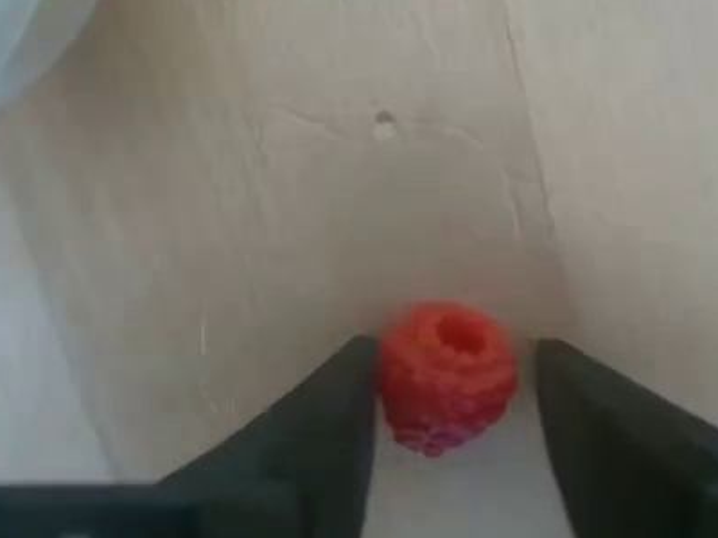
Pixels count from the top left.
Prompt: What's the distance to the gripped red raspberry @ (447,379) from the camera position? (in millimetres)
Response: Depth: 90 millimetres.

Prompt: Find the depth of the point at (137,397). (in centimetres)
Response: Estimated at 11.1 centimetres.

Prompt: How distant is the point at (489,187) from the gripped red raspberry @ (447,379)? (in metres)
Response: roughly 0.034 metres

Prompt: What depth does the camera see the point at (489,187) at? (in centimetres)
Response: It's about 9.9 centimetres away.

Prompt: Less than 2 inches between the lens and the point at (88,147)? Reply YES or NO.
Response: NO

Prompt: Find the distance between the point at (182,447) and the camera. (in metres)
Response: It's about 0.111 metres away.

